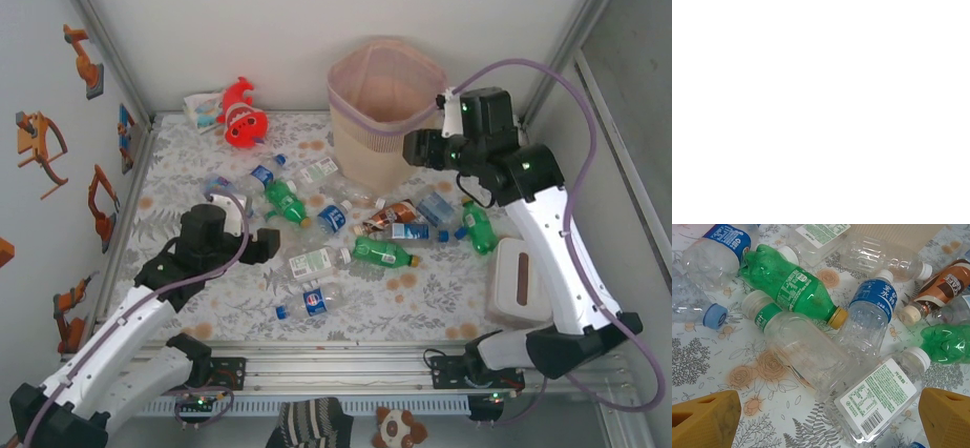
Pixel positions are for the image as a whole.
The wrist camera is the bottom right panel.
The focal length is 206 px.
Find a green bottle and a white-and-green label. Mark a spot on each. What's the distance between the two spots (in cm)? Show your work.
Green bottle: at (791, 284), depth ≈ 26.5 cm
White-and-green label: at (879, 398), depth ≈ 24.6 cm
Offset in the image plane ≈ 17.8 cm
Depth offset = 26.5 - 24.6 = 1.9 cm
Straight-line distance = √(offset in the image plane² + depth offset²) = √(17.8² + 1.9²) = 17.9 cm
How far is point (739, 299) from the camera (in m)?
0.30
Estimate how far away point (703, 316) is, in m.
0.25
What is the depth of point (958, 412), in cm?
6.7
